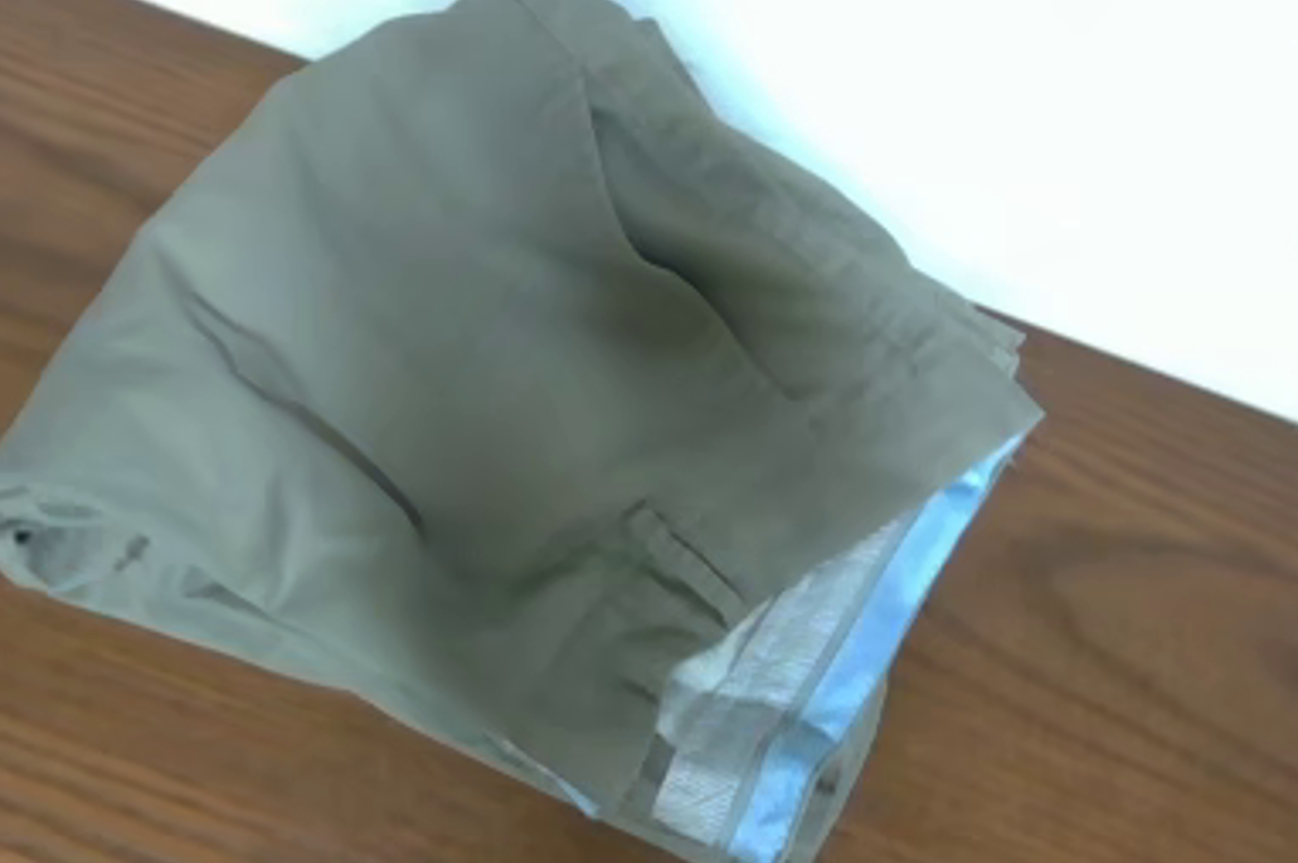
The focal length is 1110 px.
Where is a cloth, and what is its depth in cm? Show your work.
Location: (511, 378)
Edges: (160, 215), (920, 595)
Size in the image = √((920 - 160)² + (595 - 215)²) = 850 px
Real size ≈ 26.4 cm
Depth = focal length × real size / size in the image = 1110 × 26.4 / 850 = 34.5 cm
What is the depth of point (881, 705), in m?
0.355
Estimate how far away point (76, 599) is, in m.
0.326
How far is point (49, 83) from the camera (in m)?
0.419
